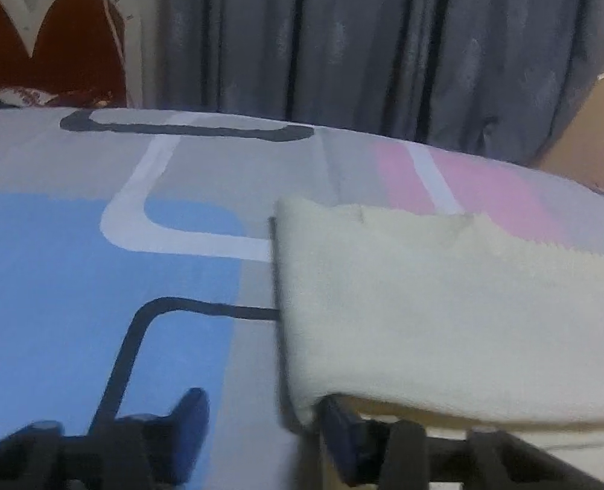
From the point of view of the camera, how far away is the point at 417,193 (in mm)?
341

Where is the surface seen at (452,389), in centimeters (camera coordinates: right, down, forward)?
(6.0, 5.5, 16.3)

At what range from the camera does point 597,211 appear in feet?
1.228

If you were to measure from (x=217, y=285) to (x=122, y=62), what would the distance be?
3.891 ft

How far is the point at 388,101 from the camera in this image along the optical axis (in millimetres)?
1224

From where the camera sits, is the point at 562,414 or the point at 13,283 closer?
the point at 562,414

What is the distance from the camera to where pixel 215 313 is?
0.206 metres

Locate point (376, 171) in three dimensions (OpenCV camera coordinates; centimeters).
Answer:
(6.1, -6.0, 36.2)

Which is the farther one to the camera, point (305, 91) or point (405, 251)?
point (305, 91)

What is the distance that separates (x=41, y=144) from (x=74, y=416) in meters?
0.290

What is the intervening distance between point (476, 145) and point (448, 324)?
43.47 inches

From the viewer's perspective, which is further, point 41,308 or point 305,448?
point 41,308

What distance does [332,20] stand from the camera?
1.087m

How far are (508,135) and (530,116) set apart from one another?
90 millimetres

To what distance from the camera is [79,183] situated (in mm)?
294

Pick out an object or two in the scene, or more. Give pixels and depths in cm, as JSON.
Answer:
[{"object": "patterned bedsheet", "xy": [8, 276], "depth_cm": 20.6}, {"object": "cream knitted sweater", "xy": [460, 319], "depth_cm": 21.1}]

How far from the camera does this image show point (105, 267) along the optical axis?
22.3 centimetres

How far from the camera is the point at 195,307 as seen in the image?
0.683 feet
